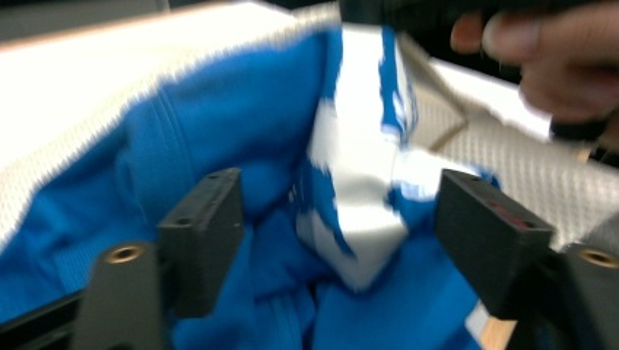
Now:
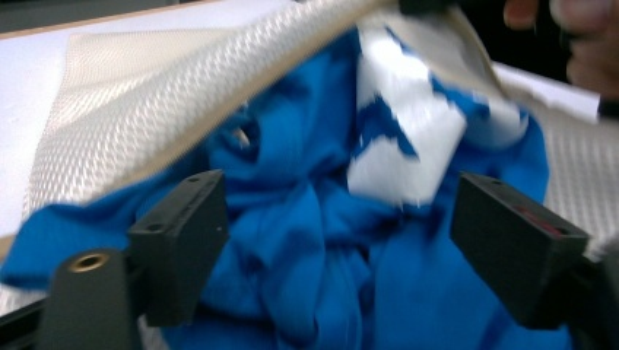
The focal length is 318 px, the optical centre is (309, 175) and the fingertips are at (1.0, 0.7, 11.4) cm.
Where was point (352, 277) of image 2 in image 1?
[297, 321]
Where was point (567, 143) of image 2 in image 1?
[517, 162]
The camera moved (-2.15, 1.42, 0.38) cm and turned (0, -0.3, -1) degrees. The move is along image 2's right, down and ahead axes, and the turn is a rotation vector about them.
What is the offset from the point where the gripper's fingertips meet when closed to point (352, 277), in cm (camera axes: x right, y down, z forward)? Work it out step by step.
Same point in image 1: (297, 321)
Lens distortion: small
Corrected for the turn = (297, 321) rotated by (0, 0.3, 1) degrees = (296, 321)
Disparity in x = 296 - 352 = -56 px
Pixels from centre = 296 - 309 = -13 px
Depth = (focal length * move right - pixels from centre * move ahead) / disparity = (318 * (-2.15) - (-13) * 0.38) / (-56) = (-683.7 - (-4.94)) / (-56) = -678.76 / (-56) = 12.1 cm
Right of the camera = (x - centre x) * depth / focal length = (352 - 309) * 12.1 / 318 = 1.6 cm
Down from the camera = (y - centre y) * depth / focal length = (277 - 175) * 12.1 / 318 = 3.9 cm
Offset = (right, down, depth) - fingertips = (1.6, 3.9, 12.1) - (1.0, 0.7, 11.4) = (0.6, 3.2, 0.7) cm
Between the fingers? no
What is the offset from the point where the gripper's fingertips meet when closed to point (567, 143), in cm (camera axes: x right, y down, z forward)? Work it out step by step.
Same point in image 1: (517, 162)
Lens distortion: small
Corrected for the turn = (517, 162) rotated by (0, 0.3, 1) degrees = (520, 166)
Disparity in x = 520 - 567 = -47 px
Pixels from centre = 520 - 309 = 211 px
Depth = (focal length * move right - pixels from centre * move ahead) / disparity = (318 * (-2.15) - 211 * 0.38) / (-47) = (-683.7 - 80.18) / (-47) = -763.88 / (-47) = 16.3 cm
Right of the camera: about 13.4 cm
Down from the camera: about -1.7 cm
Offset = (right, down, depth) - fingertips = (13.4, -1.7, 16.3) - (1.0, 0.7, 11.4) = (12.4, -2.4, 4.9) cm
Between the fingers? no
